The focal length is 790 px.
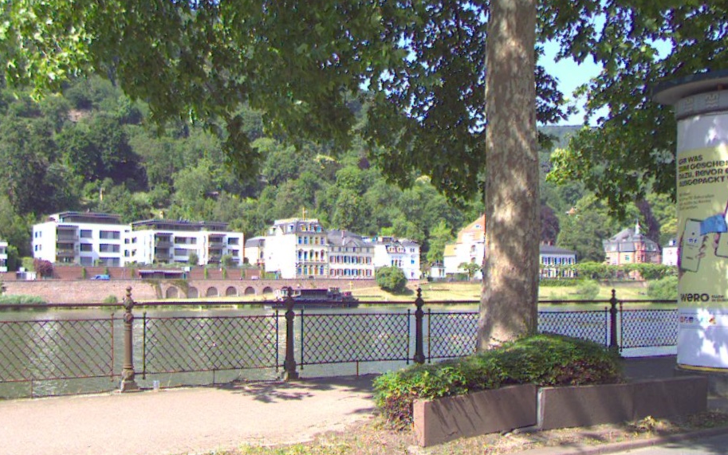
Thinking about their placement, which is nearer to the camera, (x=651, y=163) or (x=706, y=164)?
(x=706, y=164)

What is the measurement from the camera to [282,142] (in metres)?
18.9

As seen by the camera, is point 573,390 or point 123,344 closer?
point 573,390

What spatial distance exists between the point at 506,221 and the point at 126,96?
501 centimetres

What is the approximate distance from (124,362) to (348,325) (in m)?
3.74

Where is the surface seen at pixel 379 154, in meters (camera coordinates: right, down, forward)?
(0.31, -1.60, 18.25)

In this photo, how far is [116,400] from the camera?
8.57 m

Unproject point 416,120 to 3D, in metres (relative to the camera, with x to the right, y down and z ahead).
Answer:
(1.03, -2.12, 16.74)

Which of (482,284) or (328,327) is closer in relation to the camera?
(482,284)

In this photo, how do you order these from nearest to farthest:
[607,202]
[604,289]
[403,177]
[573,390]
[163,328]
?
[573,390], [163,328], [604,289], [403,177], [607,202]

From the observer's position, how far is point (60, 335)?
9185 millimetres

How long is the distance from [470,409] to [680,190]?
6.00m

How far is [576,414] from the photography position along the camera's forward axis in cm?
863

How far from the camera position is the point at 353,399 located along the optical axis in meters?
9.08

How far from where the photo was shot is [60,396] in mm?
8652

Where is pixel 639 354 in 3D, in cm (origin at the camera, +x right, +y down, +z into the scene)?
(508, 232, 1566)

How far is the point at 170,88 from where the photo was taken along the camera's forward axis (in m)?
8.96

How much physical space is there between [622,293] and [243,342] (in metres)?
8.60

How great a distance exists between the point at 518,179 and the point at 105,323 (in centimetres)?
518

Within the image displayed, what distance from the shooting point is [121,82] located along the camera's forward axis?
32.0ft

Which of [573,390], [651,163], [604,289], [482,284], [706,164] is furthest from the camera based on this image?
[651,163]

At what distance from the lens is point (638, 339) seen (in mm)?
16640

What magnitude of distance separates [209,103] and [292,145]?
8.49m
